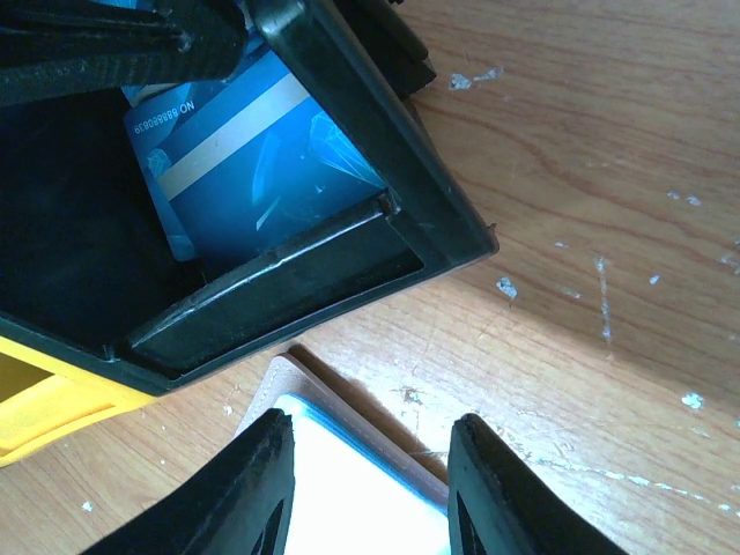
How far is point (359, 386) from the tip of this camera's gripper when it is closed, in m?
0.057

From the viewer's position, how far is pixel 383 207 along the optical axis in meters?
0.089

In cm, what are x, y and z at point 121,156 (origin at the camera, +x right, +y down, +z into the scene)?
(-8.9, -4.3, 16.1)

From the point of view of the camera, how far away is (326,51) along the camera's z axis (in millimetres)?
64

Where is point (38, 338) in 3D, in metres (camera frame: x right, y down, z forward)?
(-0.090, 0.017, 0.121)

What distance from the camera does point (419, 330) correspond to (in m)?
0.141

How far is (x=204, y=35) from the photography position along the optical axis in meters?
0.106

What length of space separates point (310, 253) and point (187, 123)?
7.5 centimetres

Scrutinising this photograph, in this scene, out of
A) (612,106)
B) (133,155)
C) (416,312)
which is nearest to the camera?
(612,106)

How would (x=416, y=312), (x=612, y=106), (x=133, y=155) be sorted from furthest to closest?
(x=133, y=155), (x=416, y=312), (x=612, y=106)

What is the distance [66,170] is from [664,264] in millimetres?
177

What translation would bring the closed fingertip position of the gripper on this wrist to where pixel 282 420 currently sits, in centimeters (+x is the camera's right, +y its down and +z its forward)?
(-1.7, -0.6, -1.3)

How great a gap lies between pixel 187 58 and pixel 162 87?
0.043m

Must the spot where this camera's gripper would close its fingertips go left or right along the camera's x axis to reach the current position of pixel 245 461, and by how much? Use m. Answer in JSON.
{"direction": "left", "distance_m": 0.020}

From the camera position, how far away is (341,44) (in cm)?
6.4

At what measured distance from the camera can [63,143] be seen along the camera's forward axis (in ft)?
0.484

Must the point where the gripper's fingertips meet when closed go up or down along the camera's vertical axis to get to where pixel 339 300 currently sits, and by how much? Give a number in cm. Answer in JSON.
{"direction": "up", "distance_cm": 2.7}

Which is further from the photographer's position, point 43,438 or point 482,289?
point 43,438

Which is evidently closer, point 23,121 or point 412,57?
point 412,57

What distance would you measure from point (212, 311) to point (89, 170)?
0.255 feet

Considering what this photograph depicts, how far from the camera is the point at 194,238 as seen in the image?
0.153 m

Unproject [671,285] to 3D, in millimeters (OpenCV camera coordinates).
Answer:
(74, 2, 110)

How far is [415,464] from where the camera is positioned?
0.142 m

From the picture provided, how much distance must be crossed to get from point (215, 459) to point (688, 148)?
120 mm

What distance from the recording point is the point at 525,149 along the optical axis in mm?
121

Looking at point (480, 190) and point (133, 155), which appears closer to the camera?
point (480, 190)

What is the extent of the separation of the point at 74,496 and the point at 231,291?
208 millimetres
